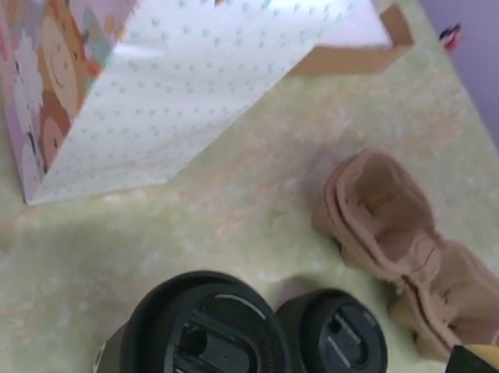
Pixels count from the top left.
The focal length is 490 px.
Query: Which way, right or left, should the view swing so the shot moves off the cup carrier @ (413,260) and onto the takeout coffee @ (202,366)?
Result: left
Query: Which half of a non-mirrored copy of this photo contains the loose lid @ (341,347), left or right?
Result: right
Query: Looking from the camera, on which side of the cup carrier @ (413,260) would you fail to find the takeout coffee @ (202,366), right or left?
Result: right
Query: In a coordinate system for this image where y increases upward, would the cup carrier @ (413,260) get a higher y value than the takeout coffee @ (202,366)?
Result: yes
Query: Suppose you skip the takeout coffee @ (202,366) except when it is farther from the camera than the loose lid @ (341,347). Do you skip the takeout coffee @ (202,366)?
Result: yes
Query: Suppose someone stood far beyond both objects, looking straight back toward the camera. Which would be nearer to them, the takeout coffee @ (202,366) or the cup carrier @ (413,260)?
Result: the cup carrier
